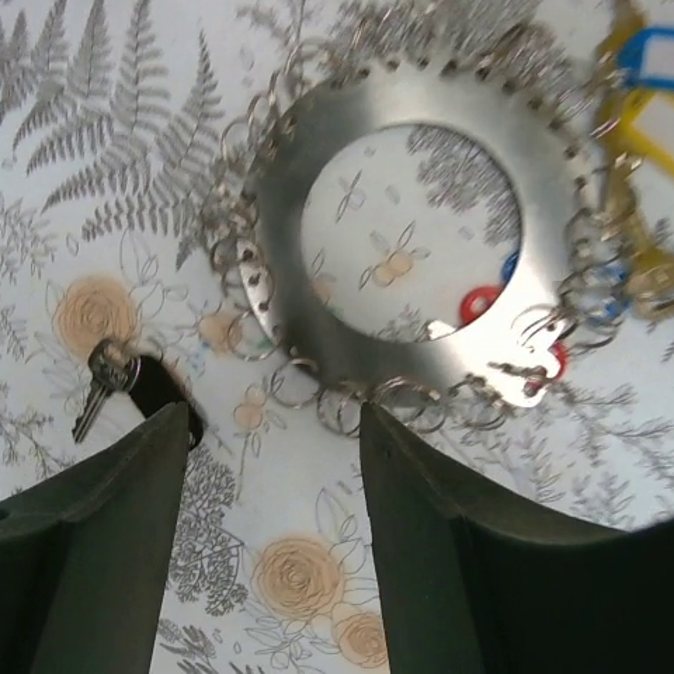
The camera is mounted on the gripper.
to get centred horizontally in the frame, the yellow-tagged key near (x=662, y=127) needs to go left.
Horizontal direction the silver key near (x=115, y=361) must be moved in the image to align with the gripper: right.
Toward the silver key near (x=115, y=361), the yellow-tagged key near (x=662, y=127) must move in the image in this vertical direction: down.
